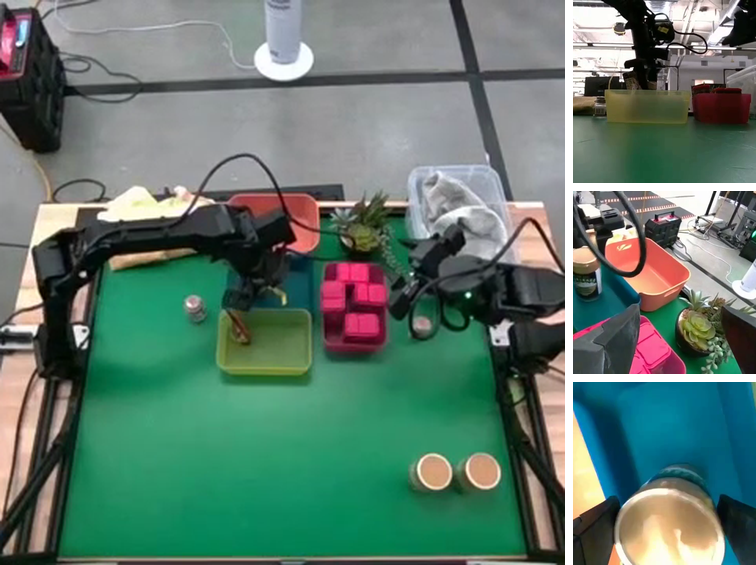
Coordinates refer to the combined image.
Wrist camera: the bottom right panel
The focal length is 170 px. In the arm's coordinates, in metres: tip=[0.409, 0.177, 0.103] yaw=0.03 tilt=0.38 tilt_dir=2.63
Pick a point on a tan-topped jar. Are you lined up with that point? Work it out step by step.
Tan-topped jar: at (666, 524)
Where the gripper would land: (668, 504)
Offset right in the image ≈ 0.006 m
Offset up in the image ≈ 0.000 m
Image right, in the arm's axes = (cos(yaw), sin(yaw)) = (cos(0.03), sin(0.03)) = (1.000, 0.030)
Image up, in the arm's axes = (-sin(yaw), cos(yaw)) = (-0.030, 1.000)
Move = offset right × image right + offset up × image up = 0.006 × (1.000, 0.030) + 0.000 × (-0.030, 1.000) = (0.006, 0.000) m
Goal = tip + move = (0.409, 0.177) + (0.006, 0.000) = (0.415, 0.177) m
Distance to move = √(0.006² + 0.000²) = 0.006 m
Lined up (within 0.02 m)? 0.006 < 0.02, so yes
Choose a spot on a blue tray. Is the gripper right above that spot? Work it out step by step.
Blue tray: at (682, 427)
Where the gripper would land: (668, 504)
Offset right in the image ≈ -0.005 m (measured in the arm's xy plane; from this camera angle, the point appears right of the landing spot)
Offset up in the image ≈ 0.059 m
Image right, in the arm's axes = (cos(yaw), sin(yaw)) = (cos(0.03), sin(0.03)) = (1.000, 0.030)
Image up, in the arm's axes = (-sin(yaw), cos(yaw)) = (-0.030, 1.000)
Move = offset right × image right + offset up × image up = -0.005 × (1.000, 0.030) + 0.059 × (-0.030, 1.000) = (-0.007, 0.059) m
Goal = tip + move = (0.409, 0.177) + (-0.007, 0.059) = (0.402, 0.236) m
Distance to move = √((-0.007)² + 0.059²) = 0.059 m
Lined up (within 0.02 m)? 0.059 ≥ 0.02, so no
